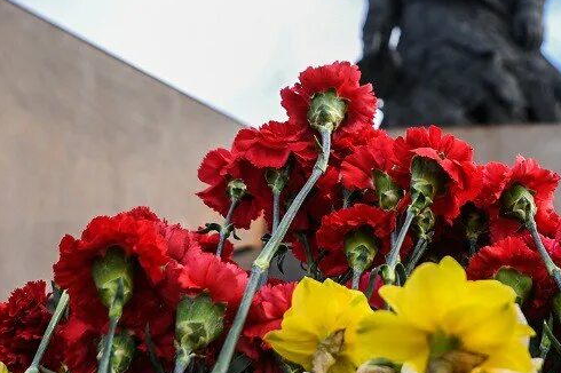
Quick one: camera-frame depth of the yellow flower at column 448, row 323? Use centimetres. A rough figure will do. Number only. 42
